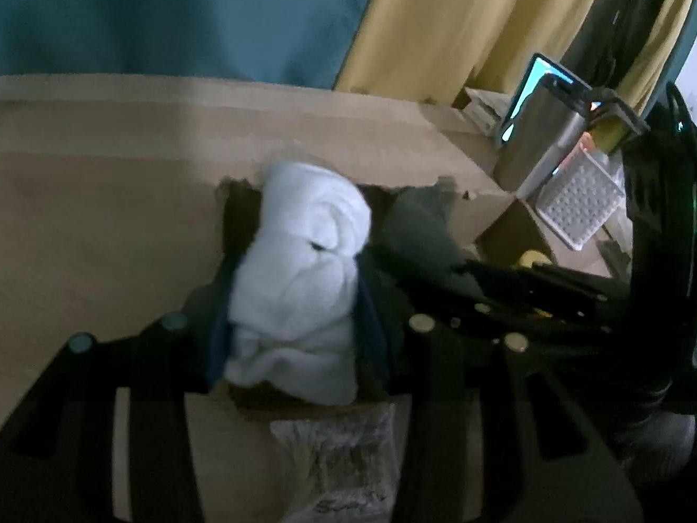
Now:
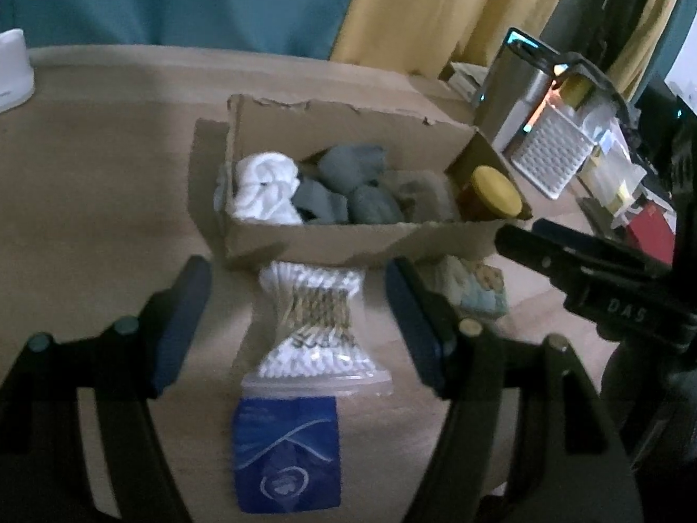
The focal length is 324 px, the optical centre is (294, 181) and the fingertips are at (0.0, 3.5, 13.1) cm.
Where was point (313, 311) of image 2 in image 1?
[339, 473]
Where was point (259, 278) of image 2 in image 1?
[272, 430]
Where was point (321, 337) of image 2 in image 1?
[348, 499]
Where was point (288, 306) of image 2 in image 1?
[309, 469]
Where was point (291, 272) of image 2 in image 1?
[311, 432]
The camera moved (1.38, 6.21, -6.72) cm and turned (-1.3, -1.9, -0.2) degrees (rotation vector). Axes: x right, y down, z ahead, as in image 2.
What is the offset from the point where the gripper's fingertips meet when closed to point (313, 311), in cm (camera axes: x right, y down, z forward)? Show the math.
Same point in image 1: (339, 473)
Lens distortion: too large to triangulate
Depth ≈ 17.6 cm
Right of the camera ≈ 1.1 cm
Down from the camera ≈ 7.5 cm
From the fingertips = (right, down, depth) − fingertips = (1.1, 7.5, 17.6) − (0.0, 3.5, 13.1) = (1.1, 4.0, 4.5) cm
Between the fingers? no
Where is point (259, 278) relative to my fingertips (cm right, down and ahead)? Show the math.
Same point in image 1: (272, 430)
Lens distortion: too large to triangulate
Depth ≈ 20.5 cm
Right of the camera ≈ -2.3 cm
Down from the camera ≈ 6.4 cm
From the fingertips = (right, down, depth) − fingertips = (-2.3, 6.4, 20.5) − (0.0, 3.5, 13.1) = (-2.3, 2.9, 7.4) cm
Between the fingers? no
